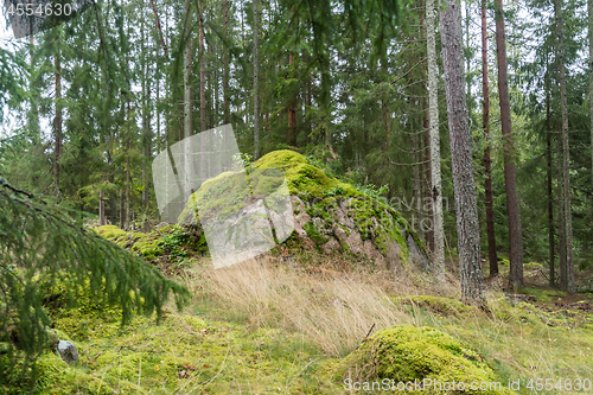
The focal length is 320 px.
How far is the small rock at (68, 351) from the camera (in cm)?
252.7
